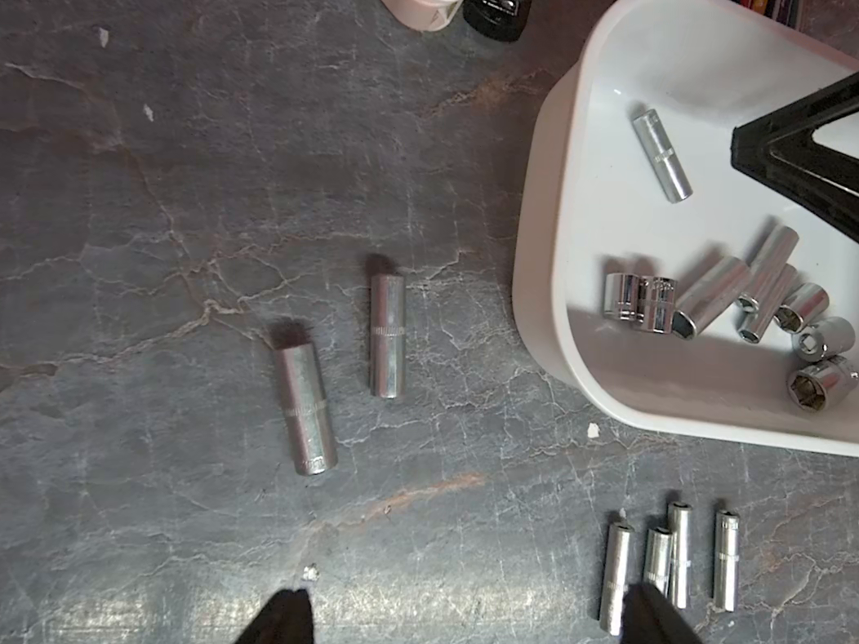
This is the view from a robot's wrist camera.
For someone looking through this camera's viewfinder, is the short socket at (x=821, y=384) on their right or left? right
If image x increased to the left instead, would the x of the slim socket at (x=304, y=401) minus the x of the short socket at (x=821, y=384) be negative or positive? positive
